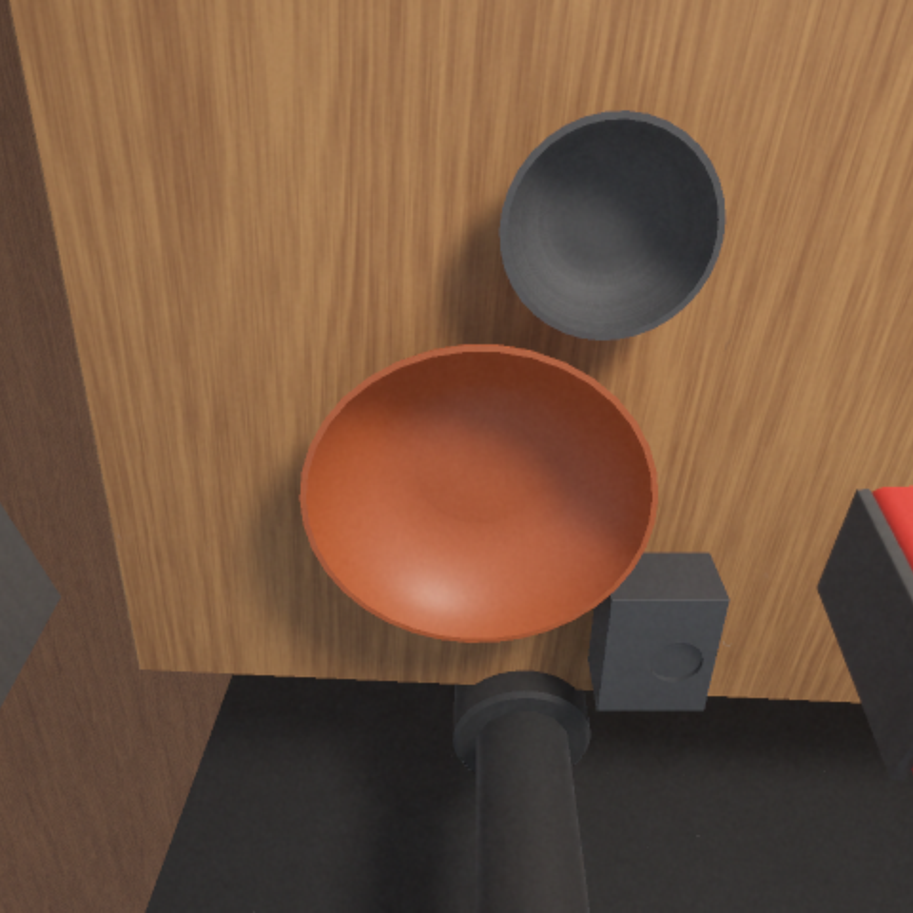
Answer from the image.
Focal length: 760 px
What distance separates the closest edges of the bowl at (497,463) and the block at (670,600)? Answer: 0.6 centimetres
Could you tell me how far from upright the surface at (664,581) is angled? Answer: 0°
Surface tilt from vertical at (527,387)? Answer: 58°
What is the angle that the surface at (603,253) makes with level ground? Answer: 0°
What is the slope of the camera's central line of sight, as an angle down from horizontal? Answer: 59°
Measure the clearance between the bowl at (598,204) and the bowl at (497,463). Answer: 1.2 centimetres
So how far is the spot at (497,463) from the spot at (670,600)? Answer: 11.8 centimetres
